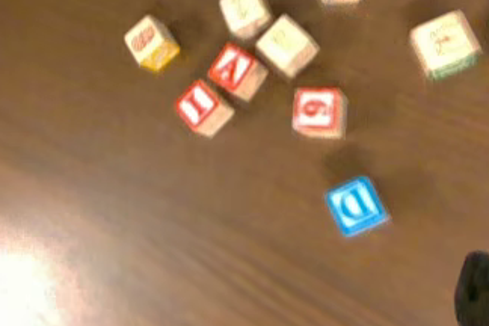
**From the camera's view, does putting your hand on the left side of the cube near column 444, row 39 and pushing move the cube near column 444, row 39 toward the blue-printed block near column 361, row 213?**
no

**Which of the cube near column 444, row 39 or the blue-printed block near column 361, row 213 leaves more empty space between itself and the bottom of the image?**
the cube

**Which sits closer to the frame's left border: the cube near column 444, row 39 or the blue-printed block near column 361, row 213?**
the blue-printed block

